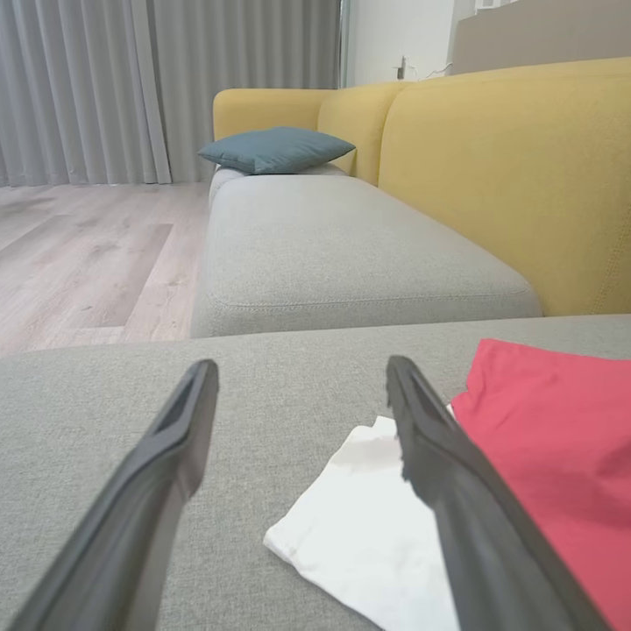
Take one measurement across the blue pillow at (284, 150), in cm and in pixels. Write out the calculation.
Real size ≈ 62.6 cm
Endpoints: (201, 150), (350, 150)
Size in the image = 350 - 201 = 149 px
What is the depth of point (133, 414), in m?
0.33
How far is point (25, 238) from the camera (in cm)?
206.5
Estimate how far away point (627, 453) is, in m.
0.21
